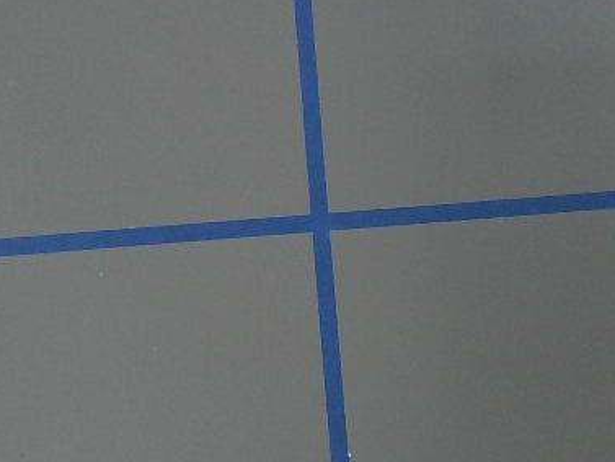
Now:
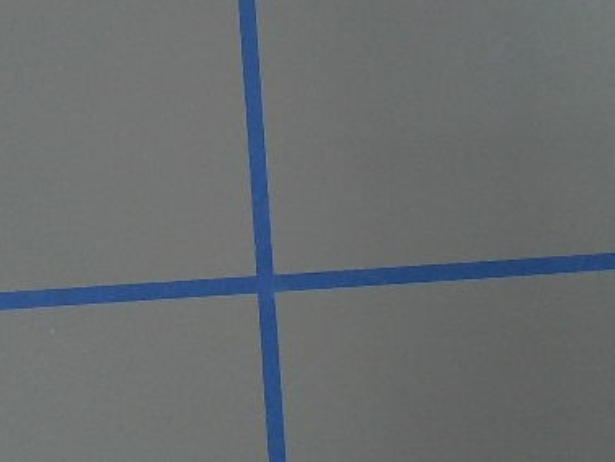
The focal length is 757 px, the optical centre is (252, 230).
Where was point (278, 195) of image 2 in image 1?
[331, 130]
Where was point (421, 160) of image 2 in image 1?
[479, 93]
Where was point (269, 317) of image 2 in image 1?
[325, 257]
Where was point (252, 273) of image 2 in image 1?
[305, 211]
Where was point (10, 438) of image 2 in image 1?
[59, 384]
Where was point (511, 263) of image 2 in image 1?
[573, 198]
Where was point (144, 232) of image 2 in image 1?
[193, 171]
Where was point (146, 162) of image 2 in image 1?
[193, 98]
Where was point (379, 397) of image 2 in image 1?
[439, 337]
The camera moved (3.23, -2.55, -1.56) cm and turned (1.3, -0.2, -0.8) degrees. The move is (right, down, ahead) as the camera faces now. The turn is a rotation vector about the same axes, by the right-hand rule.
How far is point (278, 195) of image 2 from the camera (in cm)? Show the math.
Match in image 1: (331, 130)
Lens distortion: small
Without the rotation = (331, 130) rotated by (-1.3, 0.2, 0.8) degrees = (335, 149)
Shift in x = 335 - 278 = 57 px
Pixels from centre = 335 - 252 = 83 px
Depth = (focal length · move right - pixels from centre · move ahead) / shift = (757 · 3.23 - 83 · (-1.56)) / 57 = (2445.11 - (-129.48)) / 57 = 2574.59 / 57 = 45.2 cm
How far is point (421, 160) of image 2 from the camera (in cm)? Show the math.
Match in image 1: (479, 93)
Lens distortion: small
Without the rotation = (479, 93) rotated by (-1.3, 0.2, 0.8) degrees = (483, 114)
Shift in x = 483 - 421 = 62 px
Pixels from centre = 483 - 252 = 231 px
Depth = (focal length · move right - pixels from centre · move ahead) / shift = (757 · 3.23 - 231 · (-1.56)) / 62 = (2445.11 - (-360.36)) / 62 = 2805.47 / 62 = 45.2 cm
